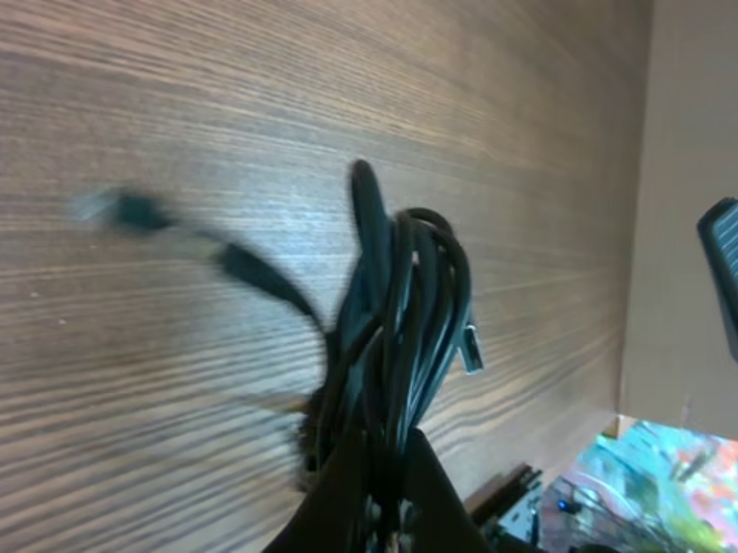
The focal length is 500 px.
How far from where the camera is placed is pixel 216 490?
0.27 meters

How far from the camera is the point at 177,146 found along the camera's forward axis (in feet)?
0.76

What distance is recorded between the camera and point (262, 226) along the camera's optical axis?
0.27 meters

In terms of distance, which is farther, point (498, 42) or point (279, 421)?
point (498, 42)

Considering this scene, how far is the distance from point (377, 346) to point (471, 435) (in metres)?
0.41

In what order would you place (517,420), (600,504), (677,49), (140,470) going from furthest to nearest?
(600,504) > (677,49) > (517,420) > (140,470)

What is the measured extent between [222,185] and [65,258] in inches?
3.09

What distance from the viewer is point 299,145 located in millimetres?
283

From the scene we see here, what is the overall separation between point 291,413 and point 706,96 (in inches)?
31.81

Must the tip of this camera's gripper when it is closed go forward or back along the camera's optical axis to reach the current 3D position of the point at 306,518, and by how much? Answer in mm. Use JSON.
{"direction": "back", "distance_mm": 34}

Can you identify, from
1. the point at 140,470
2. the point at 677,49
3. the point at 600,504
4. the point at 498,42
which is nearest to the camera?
the point at 140,470

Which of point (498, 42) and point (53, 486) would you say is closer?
point (53, 486)

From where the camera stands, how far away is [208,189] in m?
0.24

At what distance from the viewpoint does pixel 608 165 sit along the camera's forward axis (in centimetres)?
68.9

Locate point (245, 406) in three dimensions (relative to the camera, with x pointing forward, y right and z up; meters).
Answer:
(0.274, -0.067, -0.071)

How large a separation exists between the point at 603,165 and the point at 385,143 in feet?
1.54

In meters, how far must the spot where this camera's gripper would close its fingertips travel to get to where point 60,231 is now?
0.17

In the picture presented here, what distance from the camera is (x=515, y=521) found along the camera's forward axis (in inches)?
19.69

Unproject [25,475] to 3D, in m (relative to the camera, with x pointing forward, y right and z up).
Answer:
(0.199, -0.135, -0.078)

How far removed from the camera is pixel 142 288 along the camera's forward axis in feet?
0.74

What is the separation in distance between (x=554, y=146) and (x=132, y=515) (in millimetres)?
514

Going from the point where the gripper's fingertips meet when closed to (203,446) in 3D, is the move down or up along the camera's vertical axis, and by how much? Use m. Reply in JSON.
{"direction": "down", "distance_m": 0.053}

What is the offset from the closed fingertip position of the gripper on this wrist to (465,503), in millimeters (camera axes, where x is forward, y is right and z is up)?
(380, 90, -185)

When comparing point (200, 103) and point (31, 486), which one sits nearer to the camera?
point (31, 486)

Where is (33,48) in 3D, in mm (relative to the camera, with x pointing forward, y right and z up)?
(187, -124, 84)

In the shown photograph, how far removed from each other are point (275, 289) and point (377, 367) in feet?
0.64

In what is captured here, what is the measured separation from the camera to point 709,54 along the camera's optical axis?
73.8cm
